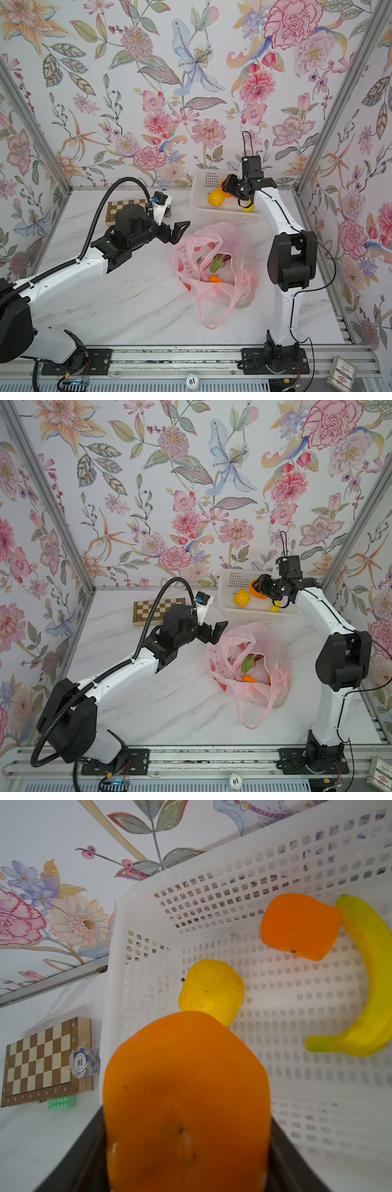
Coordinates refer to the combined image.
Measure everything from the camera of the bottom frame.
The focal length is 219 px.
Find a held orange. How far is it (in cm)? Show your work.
Pixel: (186, 1099)
Endpoints: (103, 1101), (270, 1101)
Span in the image = 270 - 103 = 167 px
Real span ≈ 5.7 cm
Distance from the camera = focal length × real span / span in the image = 219 × 5.7 / 167 = 7.5 cm
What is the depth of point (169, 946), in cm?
32.9
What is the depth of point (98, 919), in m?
0.367
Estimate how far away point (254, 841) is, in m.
0.213
